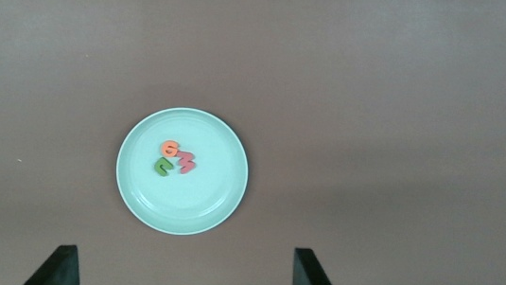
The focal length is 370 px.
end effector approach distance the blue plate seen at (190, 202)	16 inches
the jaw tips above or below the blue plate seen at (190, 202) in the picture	below
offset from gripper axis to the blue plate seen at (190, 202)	left: 1 inch; down: 4 inches
